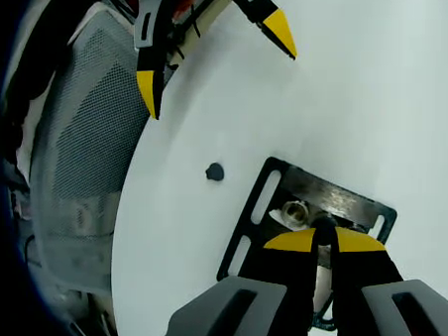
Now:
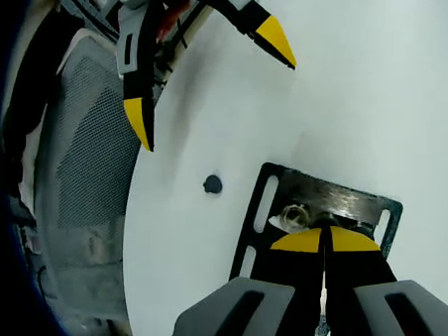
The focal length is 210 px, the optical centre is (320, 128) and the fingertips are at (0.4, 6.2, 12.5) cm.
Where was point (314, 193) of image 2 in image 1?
[316, 192]
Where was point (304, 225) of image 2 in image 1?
[303, 222]
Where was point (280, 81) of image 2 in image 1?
[286, 76]
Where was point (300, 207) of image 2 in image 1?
[302, 204]
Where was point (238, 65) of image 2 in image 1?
[247, 55]
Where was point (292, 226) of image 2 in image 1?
[291, 221]
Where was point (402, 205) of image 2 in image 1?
[397, 213]
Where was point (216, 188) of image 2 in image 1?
[218, 176]
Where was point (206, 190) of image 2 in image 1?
[208, 177]
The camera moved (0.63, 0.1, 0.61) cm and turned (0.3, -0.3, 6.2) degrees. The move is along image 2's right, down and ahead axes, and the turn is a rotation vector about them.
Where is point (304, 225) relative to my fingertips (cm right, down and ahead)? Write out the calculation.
In image 1: (303, 222)
Lens distortion: small
With the camera's turn undone = (303, 222) rotated by (-0.3, 0.3, -6.2) degrees = (314, 225)
Parallax in x = 314 - 304 = 10 px
Pixels from centre = 314 - 320 = -6 px
Depth = (focal length × move right - pixels from centre × move ahead) / parallax = (210 × 0.63 - (-6) × 0.61) / 10 = (132.3 - (-3.66)) / 10 = 135.96 / 10 = 13.6 cm
Right of the camera ≈ -1.1 cm
Down from the camera ≈ 6.8 cm
Offset = (right, down, depth) - fingertips = (-1.1, 6.8, 13.6) - (0.4, 6.2, 12.5) = (-1.5, 0.6, 1.1) cm
If I closed now, would that point be between the fingertips? maybe
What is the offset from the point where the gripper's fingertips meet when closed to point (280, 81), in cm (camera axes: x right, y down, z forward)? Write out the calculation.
In image 1: (286, 76)
Lens distortion: small
With the camera's turn undone = (286, 76) rotated by (-0.3, 0.3, -6.2) degrees = (282, 81)
Parallax in x = 282 - 280 = 2 px, too small to triangulate
Depth by eye ≈ 21.4 cm
Right of the camera ≈ -4.3 cm
Down from the camera ≈ -4.9 cm
Offset = (right, down, depth) - fingertips = (-4.3, -4.9, 21.4) - (0.4, 6.2, 12.5) = (-4.7, -11.1, 8.9) cm
If I closed now, would that point be between the fingertips? no
